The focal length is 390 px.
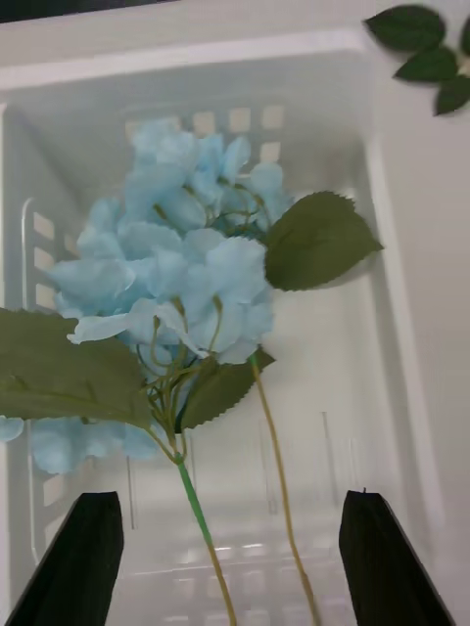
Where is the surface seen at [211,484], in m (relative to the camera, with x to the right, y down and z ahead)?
(-0.017, 0.133, 0.296)

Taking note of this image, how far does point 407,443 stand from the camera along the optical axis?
0.284m

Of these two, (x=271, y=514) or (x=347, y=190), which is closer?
(x=271, y=514)

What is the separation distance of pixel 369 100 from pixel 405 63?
141 mm

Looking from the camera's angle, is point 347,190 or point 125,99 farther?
point 347,190

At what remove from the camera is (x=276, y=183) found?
30.7cm

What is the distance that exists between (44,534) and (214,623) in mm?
147

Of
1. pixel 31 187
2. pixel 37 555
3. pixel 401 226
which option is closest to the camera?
pixel 37 555

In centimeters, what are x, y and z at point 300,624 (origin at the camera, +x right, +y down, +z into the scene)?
(5.0, 23.2, 28.1)

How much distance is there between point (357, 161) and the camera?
32.1 centimetres

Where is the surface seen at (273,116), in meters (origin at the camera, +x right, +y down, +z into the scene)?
(0.029, -0.139, 0.271)

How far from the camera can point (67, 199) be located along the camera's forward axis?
30.5cm

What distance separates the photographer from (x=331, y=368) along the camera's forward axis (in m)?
0.309

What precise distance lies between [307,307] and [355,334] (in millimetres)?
44

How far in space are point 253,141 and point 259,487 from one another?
266mm

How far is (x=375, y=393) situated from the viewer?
30.5 cm

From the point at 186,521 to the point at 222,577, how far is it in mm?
46

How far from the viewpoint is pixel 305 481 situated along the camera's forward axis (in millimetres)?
296

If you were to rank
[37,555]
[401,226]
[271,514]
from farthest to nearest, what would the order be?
[401,226]
[271,514]
[37,555]

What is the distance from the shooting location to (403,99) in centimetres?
35.3

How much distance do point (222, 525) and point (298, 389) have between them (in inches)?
4.66

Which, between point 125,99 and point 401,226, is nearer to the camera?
point 125,99

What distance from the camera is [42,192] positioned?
0.890ft
